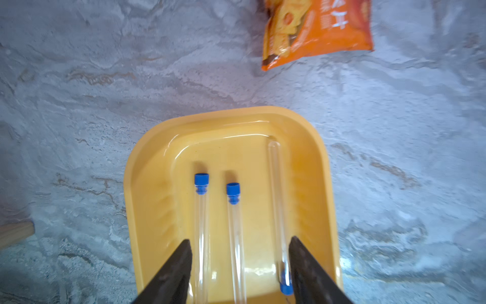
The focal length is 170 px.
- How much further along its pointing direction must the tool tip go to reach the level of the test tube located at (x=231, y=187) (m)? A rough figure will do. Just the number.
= 0.09
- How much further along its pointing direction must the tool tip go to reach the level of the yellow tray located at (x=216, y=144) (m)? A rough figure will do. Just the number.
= 0.12
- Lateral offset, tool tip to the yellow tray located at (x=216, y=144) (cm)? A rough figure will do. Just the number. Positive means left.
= +3
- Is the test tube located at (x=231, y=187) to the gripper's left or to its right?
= left
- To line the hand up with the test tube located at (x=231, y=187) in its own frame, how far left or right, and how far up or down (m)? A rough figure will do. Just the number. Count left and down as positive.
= (+0.01, +0.03)
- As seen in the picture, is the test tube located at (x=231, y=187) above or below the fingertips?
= above
